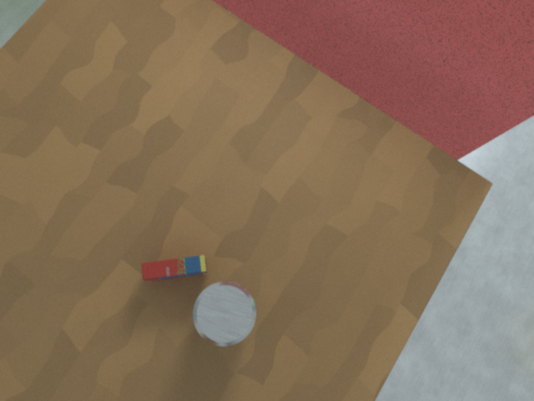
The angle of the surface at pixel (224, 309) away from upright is 90°.
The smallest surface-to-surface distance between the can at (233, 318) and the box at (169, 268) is 1.9 centimeters.
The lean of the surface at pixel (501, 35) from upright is 0°.
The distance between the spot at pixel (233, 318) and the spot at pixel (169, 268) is 11.4 centimeters.
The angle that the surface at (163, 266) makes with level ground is 0°.
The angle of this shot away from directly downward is 13°.
